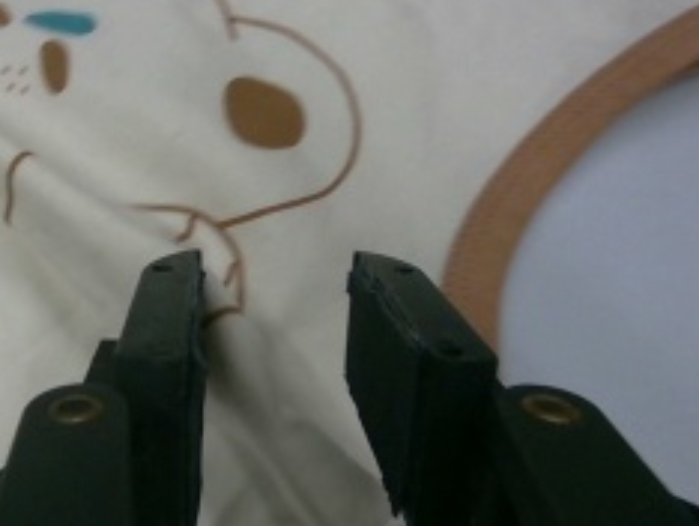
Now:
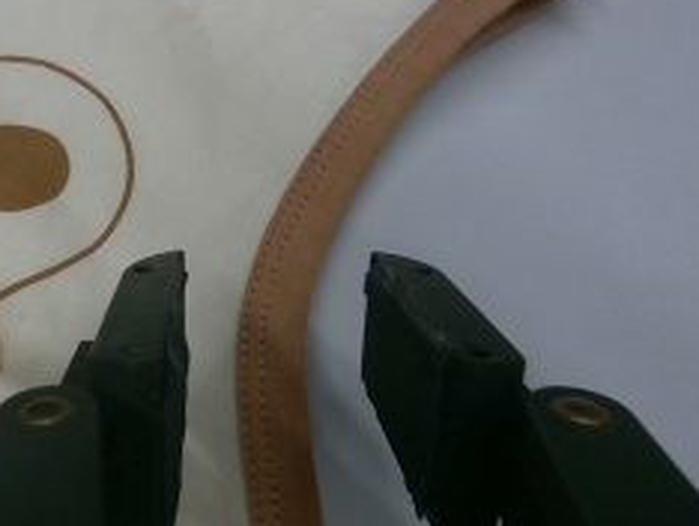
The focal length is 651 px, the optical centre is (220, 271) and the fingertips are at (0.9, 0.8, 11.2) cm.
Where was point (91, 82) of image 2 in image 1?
[327, 53]
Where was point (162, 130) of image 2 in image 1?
[388, 104]
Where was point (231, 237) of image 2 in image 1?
[441, 206]
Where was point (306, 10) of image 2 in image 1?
[522, 24]
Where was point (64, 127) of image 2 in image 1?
[301, 87]
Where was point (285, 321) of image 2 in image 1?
[484, 283]
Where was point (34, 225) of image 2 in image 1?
[276, 164]
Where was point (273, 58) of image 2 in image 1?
[489, 60]
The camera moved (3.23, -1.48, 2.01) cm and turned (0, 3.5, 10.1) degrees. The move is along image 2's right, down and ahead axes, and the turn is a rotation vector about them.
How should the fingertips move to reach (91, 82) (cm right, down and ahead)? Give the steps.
In image 1: (327, 53)
Lens distortion: small
With the camera's turn undone = (327, 53) rotated by (0, -3.5, -10.1) degrees = (247, 43)
Parallax in x = 247 − 91 = 156 px
Pixels from centre = 247 − 220 = 27 px
Depth = (focal length × move right − pixels from centre × move ahead) ÷ parallax = (651 × 3.23 − 27 × 2.01) ÷ 156 = (2102.73 − 54.27) ÷ 156 = 2048.46 ÷ 156 = 13.1 cm
Right of the camera = (x − centre x) × depth ÷ focal length = (91 − 220) × 13.1 ÷ 651 = -2.6 cm
Down from the camera = (y − centre y) × depth ÷ focal length = (82 − 271) × 13.1 ÷ 651 = -3.8 cm
From the fingertips = (right, down, depth) − fingertips = (-2.6, -3.8, 13.1) − (0.9, 0.8, 11.2) = (-3.5, -4.6, 1.9) cm
Between the fingers? no
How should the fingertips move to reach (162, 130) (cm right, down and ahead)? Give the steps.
In image 1: (388, 104)
Lens distortion: small
With the camera's turn undone = (388, 104) rotated by (0, -3.5, -10.1) degrees = (315, 83)
Parallax in x = 315 − 162 = 153 px
Pixels from centre = 315 − 220 = 95 px
Depth = (focal length × move right − pixels from centre × move ahead) ÷ parallax = (651 × 3.23 − 95 × 2.01) ÷ 153 = (2102.73 − 190.95) ÷ 153 = 1911.78 ÷ 153 = 12.5 cm
Right of the camera = (x − centre x) × depth ÷ focal length = (162 − 220) × 12.5 ÷ 651 = -1.1 cm
Down from the camera = (y − centre y) × depth ÷ focal length = (130 − 271) × 12.5 ÷ 651 = -2.7 cm
From the fingertips = (right, down, depth) − fingertips = (-1.1, -2.7, 12.5) − (0.9, 0.8, 11.2) = (-2.0, -3.5, 1.3) cm
Between the fingers? no
